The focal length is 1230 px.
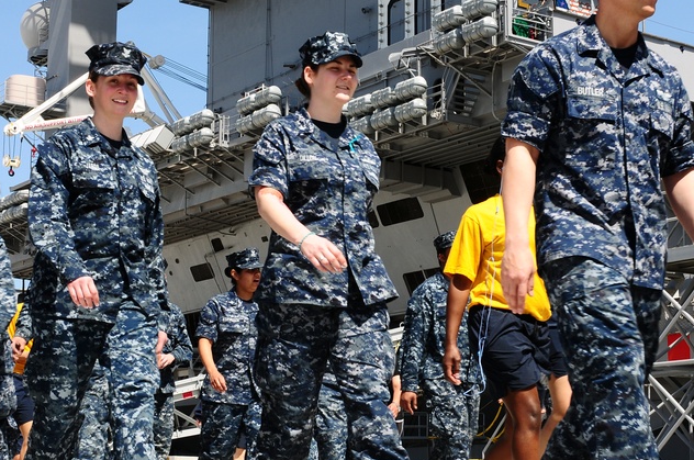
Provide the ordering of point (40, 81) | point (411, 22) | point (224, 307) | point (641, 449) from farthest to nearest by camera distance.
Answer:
point (40, 81), point (411, 22), point (224, 307), point (641, 449)

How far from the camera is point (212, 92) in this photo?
125 feet

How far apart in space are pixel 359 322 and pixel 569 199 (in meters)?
1.34

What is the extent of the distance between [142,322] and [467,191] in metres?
26.3

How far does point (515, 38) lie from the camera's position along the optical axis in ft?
85.0

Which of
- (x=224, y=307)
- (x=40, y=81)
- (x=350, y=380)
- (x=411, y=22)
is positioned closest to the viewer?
(x=350, y=380)

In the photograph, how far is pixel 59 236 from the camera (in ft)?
16.4

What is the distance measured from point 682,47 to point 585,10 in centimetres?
248

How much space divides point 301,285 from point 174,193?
1311 inches

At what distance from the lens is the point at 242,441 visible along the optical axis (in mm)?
11067

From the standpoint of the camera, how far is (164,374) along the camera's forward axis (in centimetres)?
843

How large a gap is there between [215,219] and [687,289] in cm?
2103

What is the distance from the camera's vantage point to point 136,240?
17.3 ft

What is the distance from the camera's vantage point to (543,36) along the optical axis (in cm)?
2659

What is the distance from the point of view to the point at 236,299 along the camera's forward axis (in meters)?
9.90

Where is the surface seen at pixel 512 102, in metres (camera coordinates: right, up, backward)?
(0.56, 0.44, -4.19)

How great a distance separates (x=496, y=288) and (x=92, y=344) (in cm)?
187

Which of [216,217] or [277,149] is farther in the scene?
[216,217]

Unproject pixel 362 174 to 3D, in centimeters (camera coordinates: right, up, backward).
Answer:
(7, 24, -538)

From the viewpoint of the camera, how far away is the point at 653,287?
3980 mm

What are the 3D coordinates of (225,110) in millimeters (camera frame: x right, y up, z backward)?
(-3620, 3573, -36974)

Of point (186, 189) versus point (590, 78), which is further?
point (186, 189)

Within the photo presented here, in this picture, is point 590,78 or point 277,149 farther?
point 277,149
